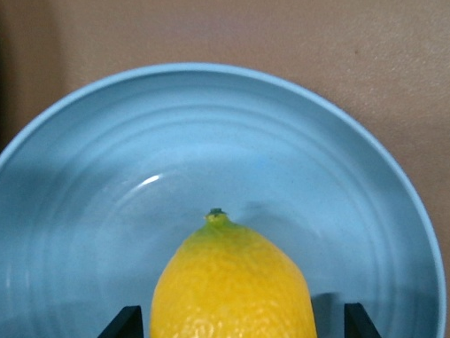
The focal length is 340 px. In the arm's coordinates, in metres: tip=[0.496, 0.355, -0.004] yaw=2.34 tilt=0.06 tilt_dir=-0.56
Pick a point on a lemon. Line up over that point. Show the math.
Lemon: at (234, 328)
Spot straight below the gripper: (244, 309)
Error right in the picture ~ 0.005 m (as if seen from straight overhead; perspective puts the point's pixel left of the landing spot)
Error up in the picture ~ 0.028 m (as if seen from straight overhead; perspective puts the point's pixel below the landing spot)
Picture right, in the arm's axes = (cos(yaw), sin(yaw)) = (cos(2.34), sin(2.34)) = (-0.696, 0.718)
Picture up, in the arm's axes = (-sin(yaw), cos(yaw)) = (-0.718, -0.696)
Move = error right * picture right + error up * picture up = 0.005 * (-0.696, 0.718) + 0.028 * (-0.718, -0.696) = (-0.024, -0.016) m
Goal = tip + move = (0.496, 0.355) + (-0.024, -0.016) = (0.472, 0.339) m
Length of the move = sqrt((-0.024)**2 + (-0.016)**2) = 0.029 m
Lined up to begin with (within 0.02 m)? 0.029 >= 0.02, so no
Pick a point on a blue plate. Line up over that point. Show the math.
Blue plate: at (100, 187)
Spot straight below the gripper: (244, 309)
Error right in the picture ~ -0.057 m
Error up in the picture ~ 0.062 m
Picture right, in the arm's axes = (cos(yaw), sin(yaw)) = (cos(2.34), sin(2.34)) = (-0.696, 0.718)
Picture up, in the arm's axes = (-sin(yaw), cos(yaw)) = (-0.718, -0.696)
Move = error right * picture right + error up * picture up = -0.057 * (-0.696, 0.718) + 0.062 * (-0.718, -0.696) = (-0.005, -0.084) m
Goal = tip + move = (0.496, 0.355) + (-0.005, -0.084) = (0.491, 0.271) m
Length of the move = sqrt((-0.005)**2 + (-0.084)**2) = 0.084 m
Lined up to begin with (within 0.02 m)? 0.084 >= 0.02, so no
